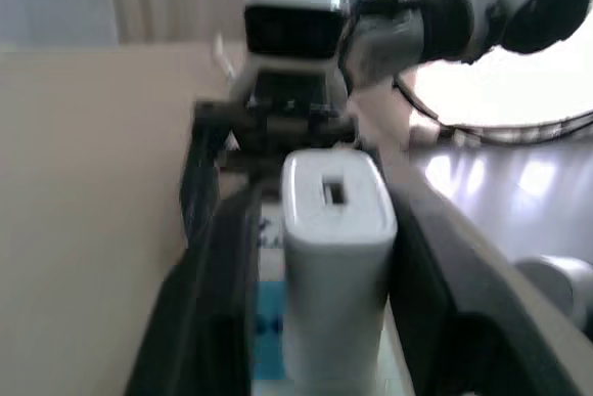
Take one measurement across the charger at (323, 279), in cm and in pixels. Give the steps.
Physical span: about 2.1 cm
Edge pixels: (285, 280), (387, 279)
Apparent span = sqrt((387 - 285)^2 + (280 - 279)^2) = 102 px
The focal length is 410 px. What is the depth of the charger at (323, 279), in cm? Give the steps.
Depth = focal length * physical span / apparent span = 410 * 2.1 / 102 = 8.4 cm
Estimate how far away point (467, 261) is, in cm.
6.9
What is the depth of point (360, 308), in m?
0.082
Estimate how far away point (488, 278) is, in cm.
6.6
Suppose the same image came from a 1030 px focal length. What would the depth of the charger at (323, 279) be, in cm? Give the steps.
Depth = focal length * physical span / apparent span = 1030 * 2.1 / 102 = 21.2 cm
